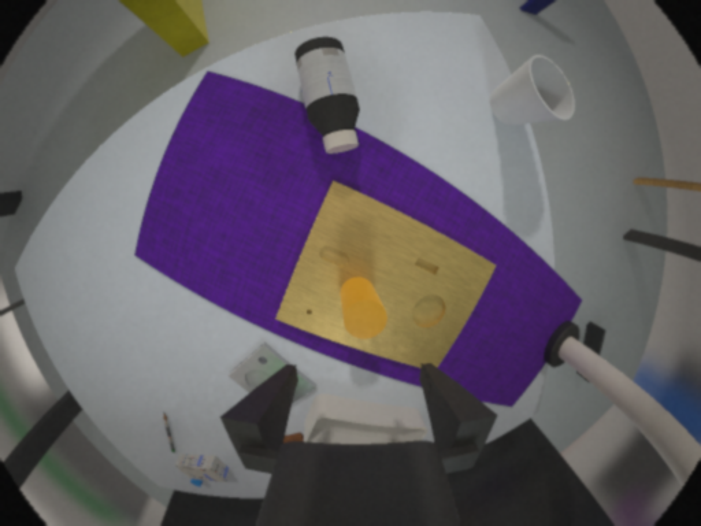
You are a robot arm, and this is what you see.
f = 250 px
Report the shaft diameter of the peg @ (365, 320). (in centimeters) 3.6 cm.
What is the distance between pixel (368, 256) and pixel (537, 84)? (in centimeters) 29.6 cm.
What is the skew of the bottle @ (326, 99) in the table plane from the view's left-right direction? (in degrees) 78 deg.
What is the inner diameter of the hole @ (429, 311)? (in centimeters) 4.2 cm.
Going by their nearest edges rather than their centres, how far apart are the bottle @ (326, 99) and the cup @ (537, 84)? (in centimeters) 16.7 cm.
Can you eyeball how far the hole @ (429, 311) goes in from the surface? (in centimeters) 0.7 cm.
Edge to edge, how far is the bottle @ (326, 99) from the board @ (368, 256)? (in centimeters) 2.7 cm.
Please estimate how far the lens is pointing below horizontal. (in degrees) 76 deg.
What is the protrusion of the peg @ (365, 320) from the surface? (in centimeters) 6.3 cm.
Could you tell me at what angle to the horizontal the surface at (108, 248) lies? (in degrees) 0 deg.
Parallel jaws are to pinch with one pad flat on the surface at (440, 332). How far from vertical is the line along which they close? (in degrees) 1 deg.
